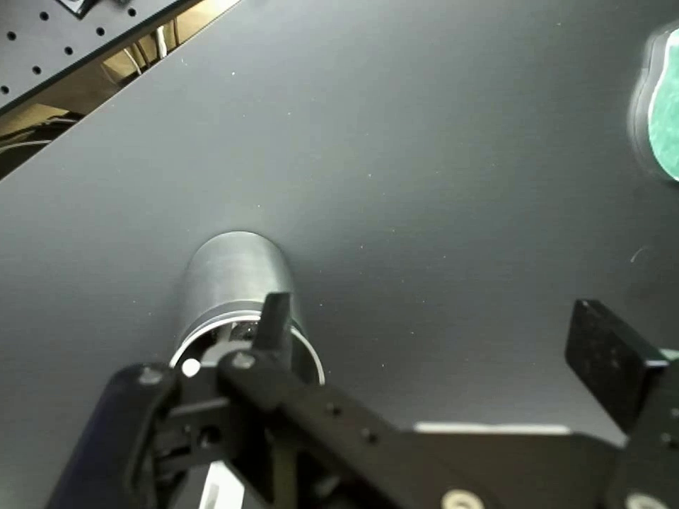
Question: Nearer to camera: the spot at (175, 247), or the spot at (522, 389)?
Answer: The spot at (175, 247)

Question: Depth of the spot at (146, 140) from the viewer? I need it in centimetres. Roughly is fine.
Answer: 45 cm

Question: Which is the closer of the two, the spot at (287, 296) or the spot at (146, 243)?
Answer: The spot at (287, 296)

Question: Along the viewing direction, how far away is the spot at (30, 194)? I need it in centimetres. Roughly is fine.
Answer: 44 cm

Question: Find the distance between the spot at (678, 38) and the camera. I need it in centimetres. Roughly is fine.
Answer: 51 cm

